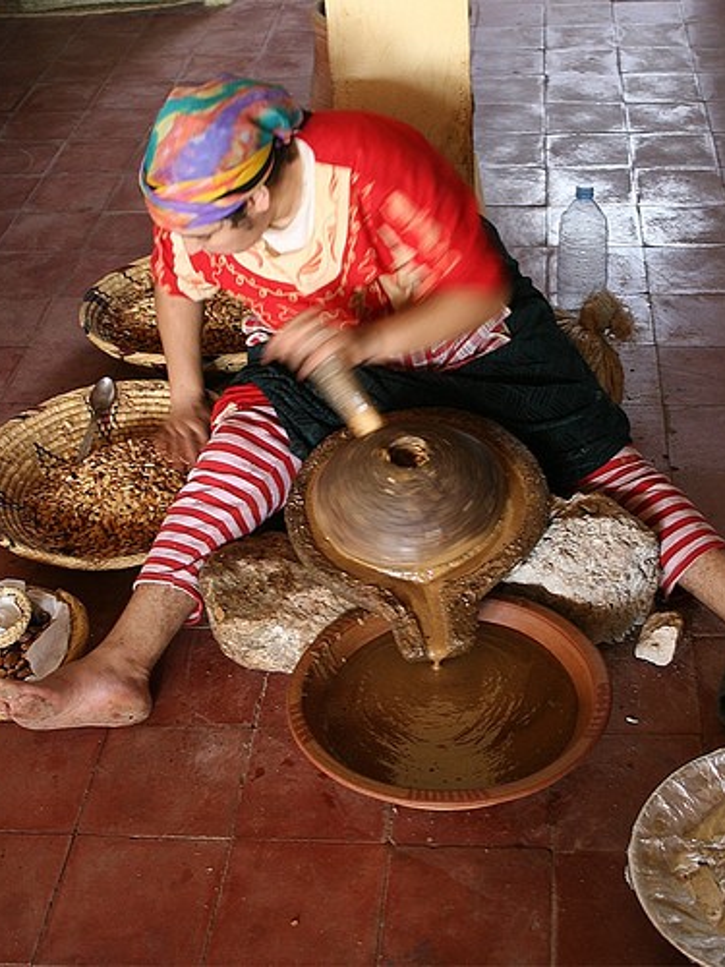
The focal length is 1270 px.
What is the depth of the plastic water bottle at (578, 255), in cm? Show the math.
Endpoints: (577, 186), (577, 310)
Actual size ≈ 36.0 cm
Size in pixels = 310 − 186 = 124 px
Distance from the camera = focal length × actual size ÷ size in pixels = 1270 × 36.0 ÷ 124 = 368.7 cm
